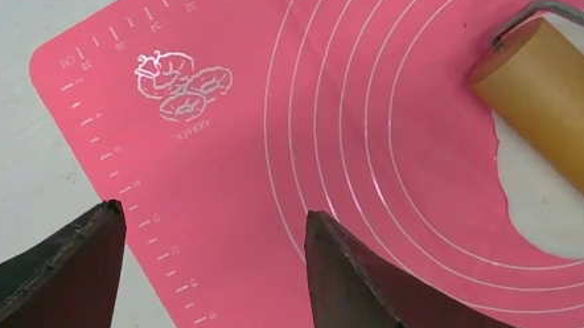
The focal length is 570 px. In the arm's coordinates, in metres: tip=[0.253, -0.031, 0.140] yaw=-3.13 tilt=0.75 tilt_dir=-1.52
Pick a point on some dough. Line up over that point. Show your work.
Dough: pixel (552, 216)
Going straight down, the gripper lands at: (234, 153)
Error right in the picture ≈ 0.155 m
Error up in the picture ≈ -0.029 m
Picture right, in the arm's axes = (cos(yaw), sin(yaw)) = (cos(-3.13), sin(-3.13)) = (-1.000, -0.012)
Picture up, in the arm's axes = (-sin(yaw), cos(yaw)) = (0.012, -1.000)
Move = error right · picture right + error up · picture up = 0.155 · (-1.000, -0.012) + (-0.029) · (0.012, -1.000) = (-0.155, 0.027) m
Goal = tip + move = (0.253, -0.031) + (-0.155, 0.027) = (0.098, -0.004) m
Distance to move = √((-0.155)² + 0.027²) = 0.157 m
Lined up to begin with (within 0.02 m)? 0.157 ≥ 0.02, so no
